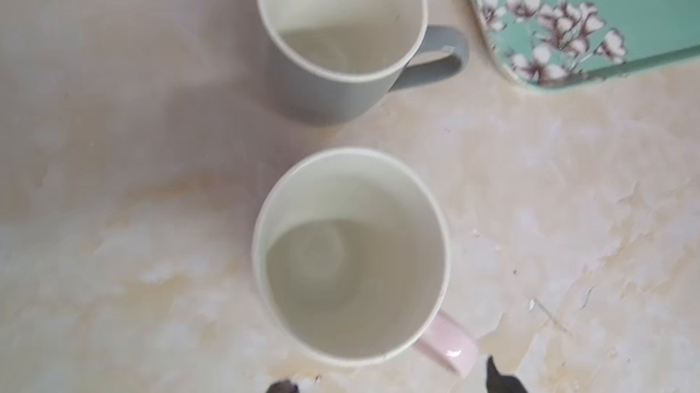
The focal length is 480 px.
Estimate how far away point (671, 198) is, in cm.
37.4
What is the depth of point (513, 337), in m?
0.308
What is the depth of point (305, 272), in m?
0.285
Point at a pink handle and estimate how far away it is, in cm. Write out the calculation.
Location: (447, 342)
Endpoints: (426, 327), (475, 362)
Apparent span = √((475 − 426)² + (362 − 327)²) = 60 px
Real span ≈ 2.7 cm
Distance from the camera = focal length × real span ÷ apparent span = 480 × 2.7 ÷ 60 = 21.6 cm
